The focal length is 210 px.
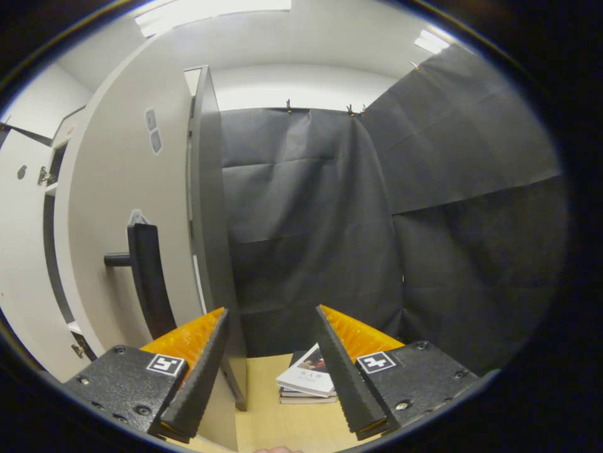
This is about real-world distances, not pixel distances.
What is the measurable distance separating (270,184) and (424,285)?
925 millimetres

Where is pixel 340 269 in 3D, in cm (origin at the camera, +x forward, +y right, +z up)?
(91.4, 18.9, -22.5)

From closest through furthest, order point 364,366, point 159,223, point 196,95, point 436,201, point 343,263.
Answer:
point 364,366
point 159,223
point 196,95
point 436,201
point 343,263

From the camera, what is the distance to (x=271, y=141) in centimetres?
92.0

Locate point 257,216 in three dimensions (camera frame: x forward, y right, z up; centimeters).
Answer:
(87.0, -19.1, 5.2)

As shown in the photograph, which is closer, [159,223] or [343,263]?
[159,223]

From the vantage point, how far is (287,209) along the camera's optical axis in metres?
0.88

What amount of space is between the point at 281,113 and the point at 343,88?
58.9 centimetres

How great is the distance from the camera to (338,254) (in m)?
0.92

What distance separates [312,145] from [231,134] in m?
0.42

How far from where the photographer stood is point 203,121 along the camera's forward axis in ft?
1.05

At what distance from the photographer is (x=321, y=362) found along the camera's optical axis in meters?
0.50

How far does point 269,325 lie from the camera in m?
0.84

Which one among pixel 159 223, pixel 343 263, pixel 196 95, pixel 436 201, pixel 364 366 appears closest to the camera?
pixel 364 366

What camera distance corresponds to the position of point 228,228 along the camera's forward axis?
2.748 feet

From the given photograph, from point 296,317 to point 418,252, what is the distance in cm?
67.7

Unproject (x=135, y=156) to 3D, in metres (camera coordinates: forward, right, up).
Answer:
(0.128, -0.150, 0.077)

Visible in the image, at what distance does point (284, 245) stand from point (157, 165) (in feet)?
2.40

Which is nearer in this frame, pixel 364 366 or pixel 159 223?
pixel 364 366

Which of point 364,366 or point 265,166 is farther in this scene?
point 265,166

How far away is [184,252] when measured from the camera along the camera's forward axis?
0.25 meters

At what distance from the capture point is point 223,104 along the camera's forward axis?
0.91 meters

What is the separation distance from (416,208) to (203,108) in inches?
35.69
